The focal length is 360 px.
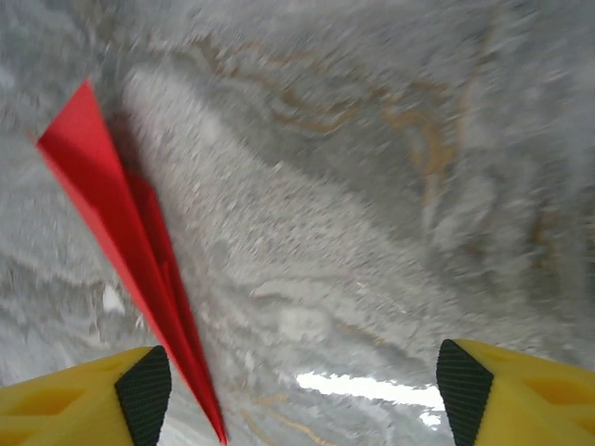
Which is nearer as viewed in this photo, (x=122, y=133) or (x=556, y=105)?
(x=556, y=105)

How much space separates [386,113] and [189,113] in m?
0.093

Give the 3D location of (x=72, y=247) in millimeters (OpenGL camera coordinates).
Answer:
(-147, -16, -234)

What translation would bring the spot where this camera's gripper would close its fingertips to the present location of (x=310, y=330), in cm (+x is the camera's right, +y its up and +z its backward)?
(0.4, -0.8, -5.3)

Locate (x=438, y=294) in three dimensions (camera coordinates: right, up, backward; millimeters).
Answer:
(46, -23, -119)

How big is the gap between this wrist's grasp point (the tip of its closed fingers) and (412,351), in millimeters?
52

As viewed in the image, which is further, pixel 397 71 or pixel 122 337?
pixel 122 337

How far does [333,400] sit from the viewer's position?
145 mm

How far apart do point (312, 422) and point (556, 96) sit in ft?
0.476

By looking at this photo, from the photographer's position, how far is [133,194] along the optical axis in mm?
185

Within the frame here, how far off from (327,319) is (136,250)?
10.3 cm

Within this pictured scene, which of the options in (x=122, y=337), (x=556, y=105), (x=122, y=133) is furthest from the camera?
(x=122, y=337)

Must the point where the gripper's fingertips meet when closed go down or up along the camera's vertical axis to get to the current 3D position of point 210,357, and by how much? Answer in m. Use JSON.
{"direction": "down", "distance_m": 0.031}

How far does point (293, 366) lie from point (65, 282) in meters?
0.181

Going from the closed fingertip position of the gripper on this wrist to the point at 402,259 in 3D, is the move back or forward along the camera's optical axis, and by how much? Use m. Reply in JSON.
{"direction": "forward", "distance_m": 0.031}

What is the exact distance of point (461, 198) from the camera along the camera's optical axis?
0.367 ft

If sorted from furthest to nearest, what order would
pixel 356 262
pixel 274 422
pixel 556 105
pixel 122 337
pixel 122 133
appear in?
pixel 122 337 > pixel 122 133 > pixel 274 422 > pixel 356 262 > pixel 556 105

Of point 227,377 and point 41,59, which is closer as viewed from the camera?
point 227,377

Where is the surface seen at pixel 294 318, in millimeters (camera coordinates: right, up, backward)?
(-2, -39, -150)

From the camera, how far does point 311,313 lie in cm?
14.5

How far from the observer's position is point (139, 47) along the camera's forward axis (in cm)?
17.8

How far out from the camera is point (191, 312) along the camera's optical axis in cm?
18.3

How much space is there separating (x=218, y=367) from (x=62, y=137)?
148 mm

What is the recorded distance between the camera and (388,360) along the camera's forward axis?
13.1 cm

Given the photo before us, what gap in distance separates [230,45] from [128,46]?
0.068m

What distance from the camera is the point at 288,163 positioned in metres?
0.142

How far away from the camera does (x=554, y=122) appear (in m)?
0.098
